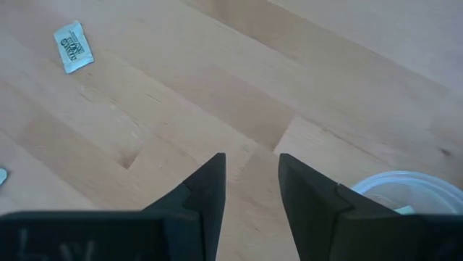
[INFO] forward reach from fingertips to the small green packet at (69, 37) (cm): 20.4
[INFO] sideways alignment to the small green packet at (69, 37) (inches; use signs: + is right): -8.1
